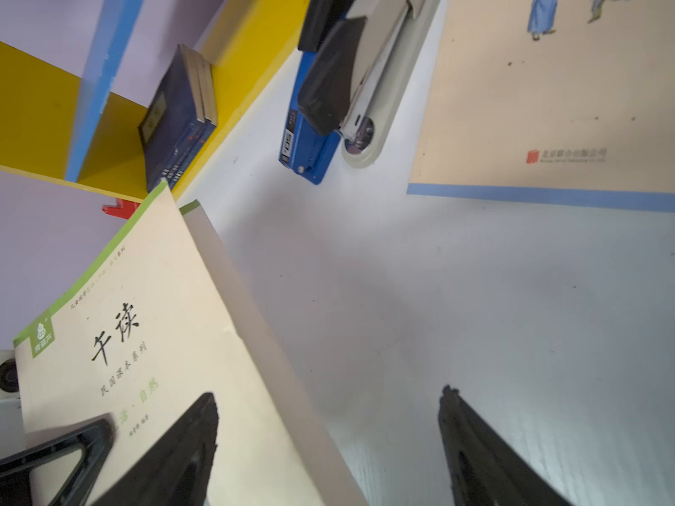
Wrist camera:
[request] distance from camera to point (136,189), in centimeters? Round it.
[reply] 46 centimeters
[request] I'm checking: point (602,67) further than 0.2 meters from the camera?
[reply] no
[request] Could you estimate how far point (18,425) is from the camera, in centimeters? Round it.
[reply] 19 centimeters
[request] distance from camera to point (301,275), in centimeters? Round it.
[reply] 25 centimeters
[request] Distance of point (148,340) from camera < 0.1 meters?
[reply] no
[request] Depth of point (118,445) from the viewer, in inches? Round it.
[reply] 6 inches
